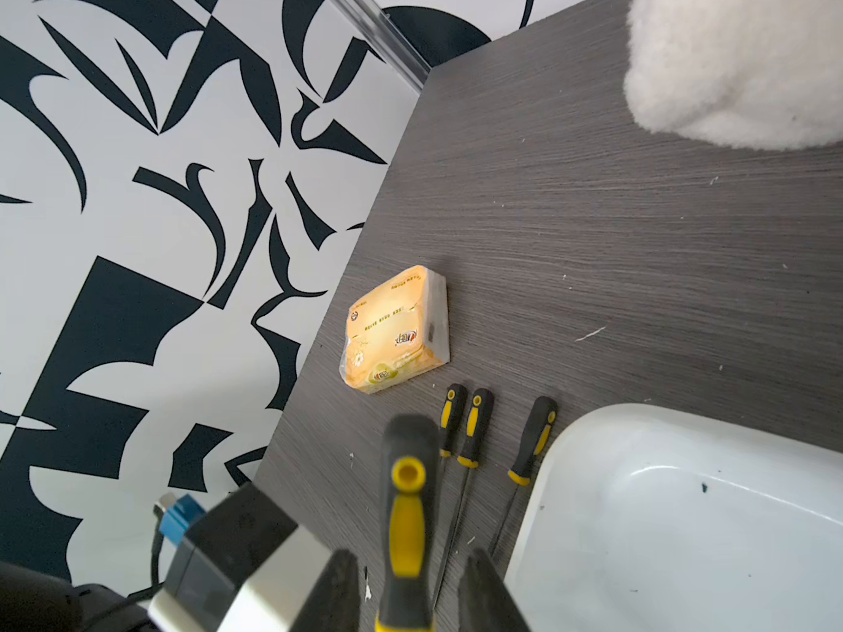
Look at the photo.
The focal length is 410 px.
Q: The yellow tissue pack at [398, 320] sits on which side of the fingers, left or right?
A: left
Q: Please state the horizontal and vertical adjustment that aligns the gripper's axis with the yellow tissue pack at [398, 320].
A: left by 2.2 cm; down by 9.2 cm
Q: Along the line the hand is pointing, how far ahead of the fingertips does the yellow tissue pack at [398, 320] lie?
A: 32.3 cm
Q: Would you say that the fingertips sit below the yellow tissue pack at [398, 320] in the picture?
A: yes
